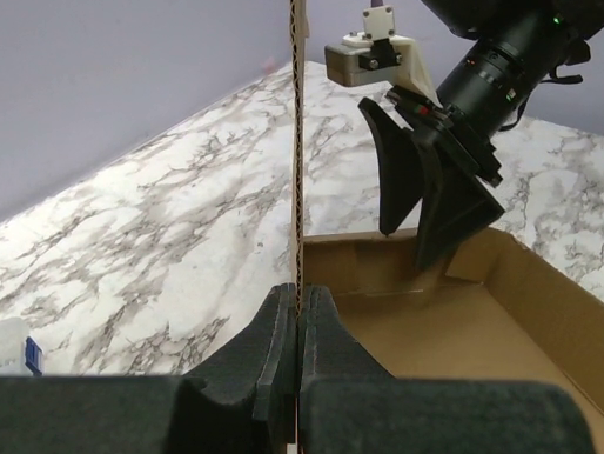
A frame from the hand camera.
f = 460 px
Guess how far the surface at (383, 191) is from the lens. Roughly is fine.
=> about 40 cm
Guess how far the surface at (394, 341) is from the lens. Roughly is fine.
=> about 38 cm
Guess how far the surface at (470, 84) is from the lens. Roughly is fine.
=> about 32 cm
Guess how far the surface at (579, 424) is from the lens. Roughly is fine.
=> about 3 cm
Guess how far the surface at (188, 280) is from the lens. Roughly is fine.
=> about 48 cm
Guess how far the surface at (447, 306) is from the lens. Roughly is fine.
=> about 42 cm
